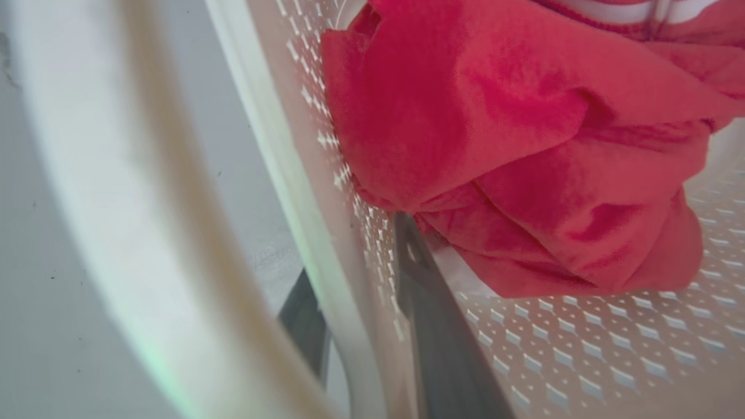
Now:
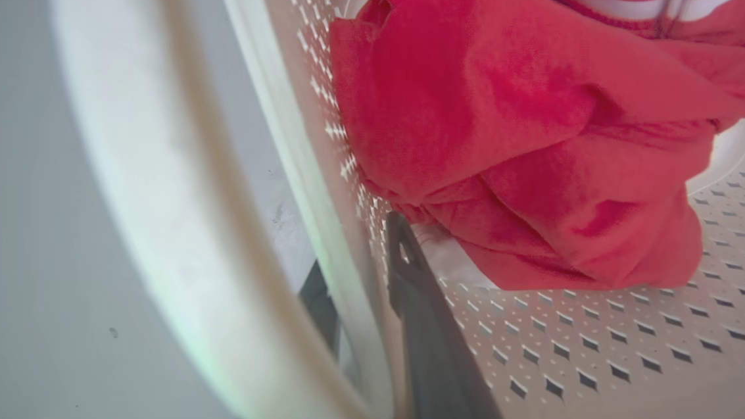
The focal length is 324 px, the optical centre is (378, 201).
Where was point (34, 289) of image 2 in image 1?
out of view
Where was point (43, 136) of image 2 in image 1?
out of view
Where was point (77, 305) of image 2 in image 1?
out of view
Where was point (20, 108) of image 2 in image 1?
out of view
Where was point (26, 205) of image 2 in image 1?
out of view
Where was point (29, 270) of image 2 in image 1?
out of view
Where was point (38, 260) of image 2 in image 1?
out of view
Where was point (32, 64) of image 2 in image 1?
out of view
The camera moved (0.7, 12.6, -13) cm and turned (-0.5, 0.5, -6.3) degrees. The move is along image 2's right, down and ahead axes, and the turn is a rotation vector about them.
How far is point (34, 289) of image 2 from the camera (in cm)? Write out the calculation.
Same point in image 1: out of view, so can't triangulate
Estimated depth ≈ 36.7 cm
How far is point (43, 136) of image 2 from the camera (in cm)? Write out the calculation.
Same point in image 1: out of view, so can't triangulate
Estimated depth ≈ 34.2 cm
